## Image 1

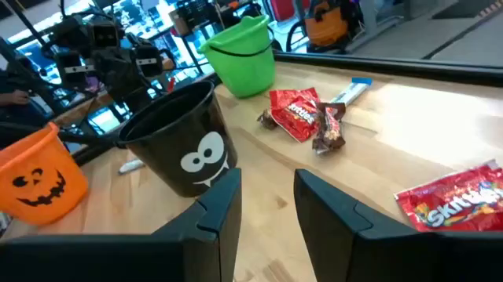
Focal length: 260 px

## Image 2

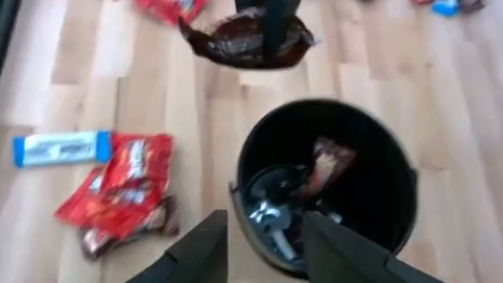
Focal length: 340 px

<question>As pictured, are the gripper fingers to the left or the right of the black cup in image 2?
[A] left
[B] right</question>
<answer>A</answer>
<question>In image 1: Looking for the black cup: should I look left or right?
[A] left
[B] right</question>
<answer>A</answer>
